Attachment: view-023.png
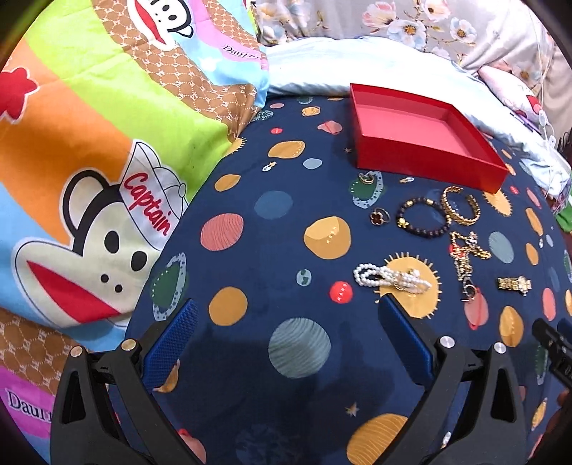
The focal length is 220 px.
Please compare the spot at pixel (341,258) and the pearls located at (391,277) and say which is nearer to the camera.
The pearls located at (391,277)
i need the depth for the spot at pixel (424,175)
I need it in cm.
24.2 cm
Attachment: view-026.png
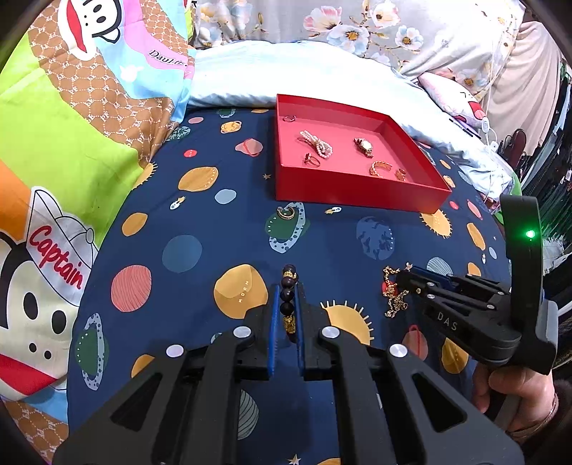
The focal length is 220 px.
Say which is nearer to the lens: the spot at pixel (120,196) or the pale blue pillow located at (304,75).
The spot at pixel (120,196)
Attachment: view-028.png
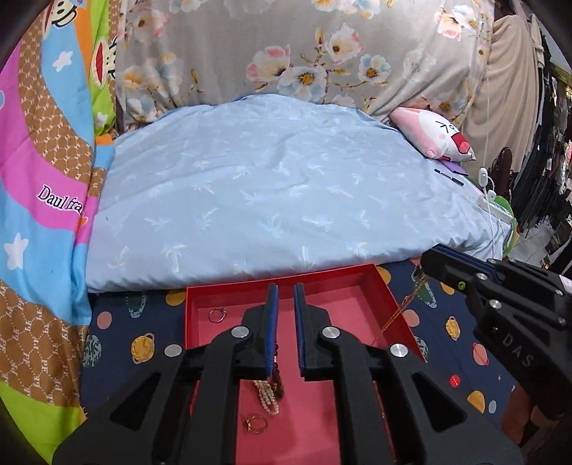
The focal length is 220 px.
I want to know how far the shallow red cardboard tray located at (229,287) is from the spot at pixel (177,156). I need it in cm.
39.8 cm
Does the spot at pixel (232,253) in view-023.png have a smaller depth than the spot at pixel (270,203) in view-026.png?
Yep
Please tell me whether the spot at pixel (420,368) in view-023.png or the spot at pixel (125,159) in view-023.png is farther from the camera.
The spot at pixel (125,159) in view-023.png
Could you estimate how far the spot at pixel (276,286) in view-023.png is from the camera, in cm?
18.4 cm
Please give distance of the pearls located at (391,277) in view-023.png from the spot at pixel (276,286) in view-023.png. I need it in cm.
9.9 cm
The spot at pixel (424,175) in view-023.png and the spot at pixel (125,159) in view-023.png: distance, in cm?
35.2 cm
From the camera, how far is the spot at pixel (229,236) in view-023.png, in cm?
21.9 cm
